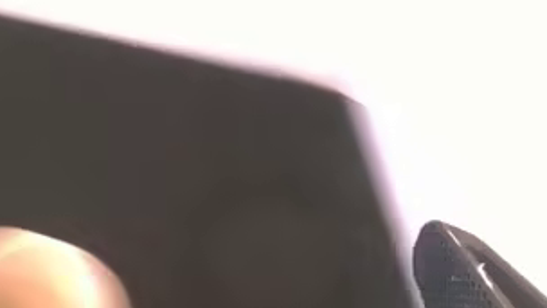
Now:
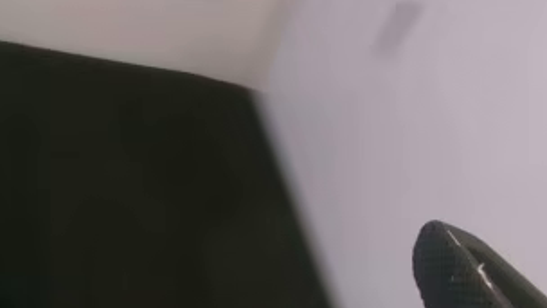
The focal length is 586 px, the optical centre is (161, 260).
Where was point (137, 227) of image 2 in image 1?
[266, 302]
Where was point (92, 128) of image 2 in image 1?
[213, 170]
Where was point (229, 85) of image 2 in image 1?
[346, 109]
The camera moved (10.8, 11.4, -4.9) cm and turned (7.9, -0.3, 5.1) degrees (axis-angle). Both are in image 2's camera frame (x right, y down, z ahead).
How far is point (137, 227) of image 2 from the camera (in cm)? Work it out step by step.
Same point in image 1: (266, 302)
Lens distortion: small
With the camera's turn undone = (266, 302) rotated by (-7.9, 0.3, -5.1) degrees = (278, 375)
Shift in y = 375 - 227 = 148 px
Pixels from centre = 375 - 260 = 115 px
Depth = (focal length · move down - pixels from centre · move ahead) / shift = (586 · 11.4 - 115 · (-4.9)) / 148 = (6680.4 - (-563.5)) / 148 = 7243.9 / 148 = 48.9 cm
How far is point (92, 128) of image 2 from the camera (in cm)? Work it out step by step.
Same point in image 1: (213, 170)
Lens distortion: small
With the camera's turn undone = (213, 170) rotated by (-7.9, 0.3, -5.1) degrees = (211, 247)
Shift in x = 211 - 92 = 119 px
Pixels from centre = 211 - 161 = 50 px
Depth = (focal length · move right - pixels from centre · move ahead) / shift = (586 · 10.8 - 50 · (-4.9)) / 119 = (6328.8 - (-245)) / 119 = 6573.8 / 119 = 55.2 cm
